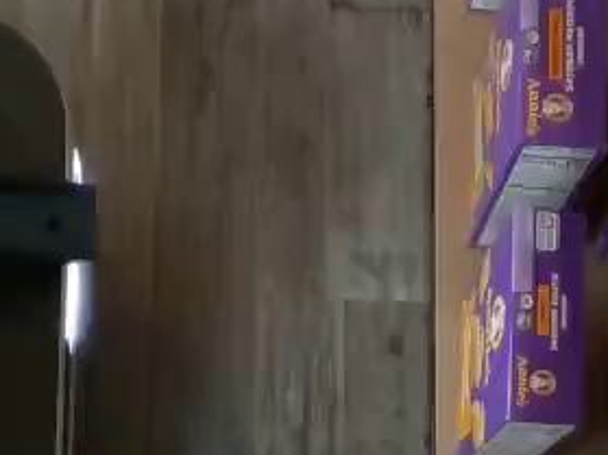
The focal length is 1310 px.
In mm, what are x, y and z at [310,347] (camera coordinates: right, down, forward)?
(5, 94, 1029)

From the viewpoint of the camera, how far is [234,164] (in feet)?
3.522

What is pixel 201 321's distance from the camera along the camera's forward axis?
1.036 m

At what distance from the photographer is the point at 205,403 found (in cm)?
102.4

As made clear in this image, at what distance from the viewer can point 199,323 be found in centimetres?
103.6

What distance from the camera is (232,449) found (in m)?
1.019

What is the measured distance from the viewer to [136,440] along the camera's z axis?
101.3 cm

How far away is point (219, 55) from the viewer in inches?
43.53

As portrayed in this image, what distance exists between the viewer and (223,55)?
1.106 m

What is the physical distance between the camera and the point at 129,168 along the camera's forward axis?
1.071 meters
